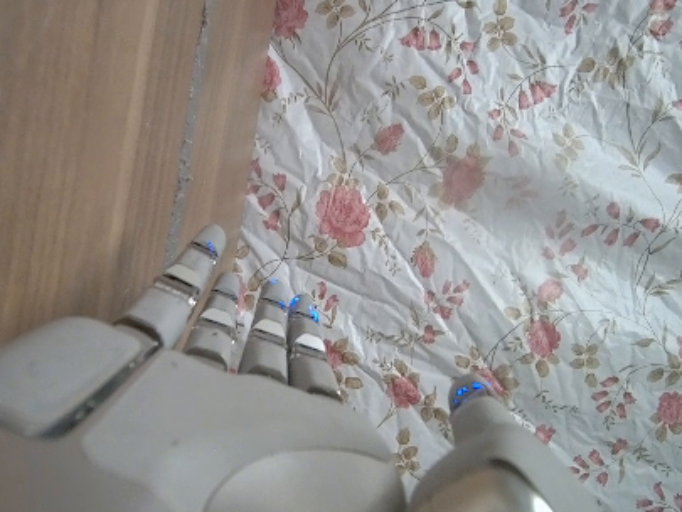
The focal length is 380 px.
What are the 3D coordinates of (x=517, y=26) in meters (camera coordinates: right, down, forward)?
(0.234, -0.284, 0.562)

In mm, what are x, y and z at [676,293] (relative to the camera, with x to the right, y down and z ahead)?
(475, 54, 590)

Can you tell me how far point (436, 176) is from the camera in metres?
0.556

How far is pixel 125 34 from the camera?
0.167 meters

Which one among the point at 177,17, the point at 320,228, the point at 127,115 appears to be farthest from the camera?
the point at 320,228

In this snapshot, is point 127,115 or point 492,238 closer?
point 127,115

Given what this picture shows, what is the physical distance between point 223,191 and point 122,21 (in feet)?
0.759

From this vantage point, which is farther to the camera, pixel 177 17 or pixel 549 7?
pixel 549 7

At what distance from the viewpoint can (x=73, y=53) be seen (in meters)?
0.133

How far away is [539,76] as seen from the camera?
56.7 cm

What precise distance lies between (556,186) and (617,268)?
144 mm

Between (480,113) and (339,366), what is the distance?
1.237 feet

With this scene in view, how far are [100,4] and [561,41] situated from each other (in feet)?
1.962

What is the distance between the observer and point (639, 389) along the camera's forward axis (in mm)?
571

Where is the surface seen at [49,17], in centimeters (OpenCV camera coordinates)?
(-9.6, -7.2, 12.0)

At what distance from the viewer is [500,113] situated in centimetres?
55.8

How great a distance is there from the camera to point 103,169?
161 millimetres

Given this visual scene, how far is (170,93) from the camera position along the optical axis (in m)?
0.223

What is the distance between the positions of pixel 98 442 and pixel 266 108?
0.530m

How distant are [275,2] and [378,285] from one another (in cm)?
38.0

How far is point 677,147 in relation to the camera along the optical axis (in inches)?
23.06

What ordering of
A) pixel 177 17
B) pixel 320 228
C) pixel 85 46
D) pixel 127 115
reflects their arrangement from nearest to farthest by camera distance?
pixel 85 46 < pixel 127 115 < pixel 177 17 < pixel 320 228

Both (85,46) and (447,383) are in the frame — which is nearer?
(85,46)
